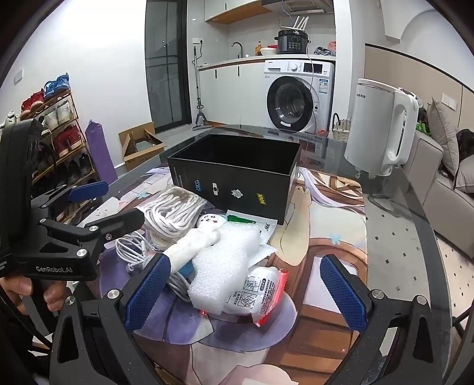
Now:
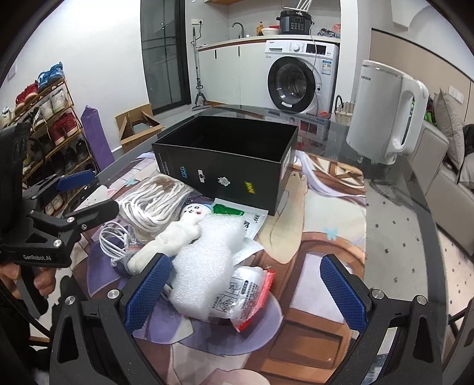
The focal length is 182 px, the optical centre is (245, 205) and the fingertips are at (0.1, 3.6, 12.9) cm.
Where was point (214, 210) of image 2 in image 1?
[228, 219]
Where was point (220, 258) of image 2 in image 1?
[237, 258]
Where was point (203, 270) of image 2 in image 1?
[221, 268]
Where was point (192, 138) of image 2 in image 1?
[205, 153]
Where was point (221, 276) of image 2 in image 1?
[237, 274]
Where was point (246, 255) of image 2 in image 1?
[261, 257]
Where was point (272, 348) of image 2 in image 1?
[289, 342]
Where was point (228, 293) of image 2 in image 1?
[248, 291]
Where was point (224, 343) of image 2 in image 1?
[243, 340]
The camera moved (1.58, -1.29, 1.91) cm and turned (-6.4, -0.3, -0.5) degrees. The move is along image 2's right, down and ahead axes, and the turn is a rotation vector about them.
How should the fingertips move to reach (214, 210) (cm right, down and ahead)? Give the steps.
Same point in image 1: (228, 219)
Lens distortion: small
With the camera's turn undone = (228, 219) rotated by (6.4, 0.3, 0.5) degrees = (229, 198)
Parallax in x = 229 - 214 = 15 px
Pixels from centre = 229 - 245 = -16 px
Depth = (focal length * move right - pixels from centre * move ahead) / parallax = (182 * 1.58 - (-16) * 1.91) / 15 = (287.56 - (-30.56)) / 15 = 318.12 / 15 = 21.2 cm
Right of the camera = (x - centre x) * depth / focal length = (214 - 245) * 21.2 / 182 = -3.6 cm
Down from the camera = (y - centre y) * depth / focal length = (210 - 205) * 21.2 / 182 = 0.6 cm
Offset = (right, down, depth) - fingertips = (-3.6, 0.6, 21.2) - (0.1, 3.6, 12.9) = (-3.7, -3.0, 8.3) cm
Would the fingertips close on that exact spot? no
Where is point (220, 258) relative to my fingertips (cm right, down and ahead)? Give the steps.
Same point in image 1: (237, 258)
Lens distortion: small
With the camera's turn undone = (237, 258) rotated by (6.4, 0.3, 0.5) degrees = (238, 236)
Parallax in y = 236 - 258 = -22 px
Pixels from centre = 236 - 205 = 31 px
Depth = (focal length * move down - pixels from centre * move ahead) / parallax = (182 * (-1.29) - 31 * 1.91) / (-22) = (-234.78 - 59.21) / (-22) = -293.99 / (-22) = 13.4 cm
Right of the camera = (x - centre x) * depth / focal length = (220 - 245) * 13.4 / 182 = -1.8 cm
Down from the camera = (y - centre y) * depth / focal length = (258 - 205) * 13.4 / 182 = 3.9 cm
Offset = (right, down, depth) - fingertips = (-1.8, 3.9, 13.4) - (0.1, 3.6, 12.9) = (-1.9, 0.3, 0.5) cm
Would the fingertips close on that exact spot? maybe
